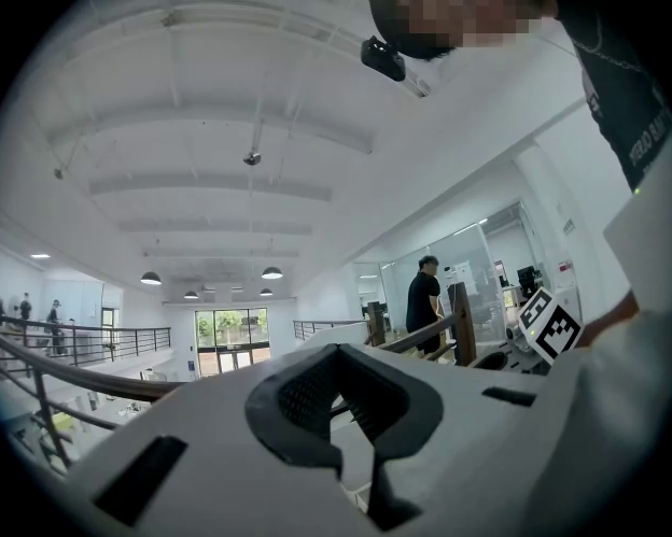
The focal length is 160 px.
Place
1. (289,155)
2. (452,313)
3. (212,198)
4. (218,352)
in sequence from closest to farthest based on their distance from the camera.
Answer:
(452,313) → (289,155) → (212,198) → (218,352)

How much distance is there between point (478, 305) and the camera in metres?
2.69

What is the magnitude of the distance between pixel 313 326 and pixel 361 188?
14.746 ft

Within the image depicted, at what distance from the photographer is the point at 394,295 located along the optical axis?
4.61 metres

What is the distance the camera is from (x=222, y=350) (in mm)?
6349

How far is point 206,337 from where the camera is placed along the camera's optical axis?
6.26 m

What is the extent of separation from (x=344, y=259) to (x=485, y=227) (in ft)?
10.32

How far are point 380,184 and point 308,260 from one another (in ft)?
11.52

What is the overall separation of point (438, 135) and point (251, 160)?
2184 mm

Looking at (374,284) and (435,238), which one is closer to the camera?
(435,238)

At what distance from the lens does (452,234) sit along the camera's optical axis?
316.0 centimetres

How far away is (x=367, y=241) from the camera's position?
261.9 centimetres

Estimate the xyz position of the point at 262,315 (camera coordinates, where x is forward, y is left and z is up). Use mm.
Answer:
(7335, 3570, -2312)

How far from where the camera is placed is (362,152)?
7.578ft

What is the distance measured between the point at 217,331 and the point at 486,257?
9963 mm

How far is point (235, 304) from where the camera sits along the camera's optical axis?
654.3 centimetres

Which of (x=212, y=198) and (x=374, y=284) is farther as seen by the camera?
(x=374, y=284)

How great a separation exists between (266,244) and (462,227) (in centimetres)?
561.7

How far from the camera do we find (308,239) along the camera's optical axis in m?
5.26

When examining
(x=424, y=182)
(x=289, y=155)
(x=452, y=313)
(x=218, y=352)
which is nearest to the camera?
(x=452, y=313)

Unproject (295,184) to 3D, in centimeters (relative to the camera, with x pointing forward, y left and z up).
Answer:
(320.4, 86.7, 180.9)

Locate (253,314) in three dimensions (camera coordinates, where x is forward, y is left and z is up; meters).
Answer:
(7.209, 3.967, -2.250)
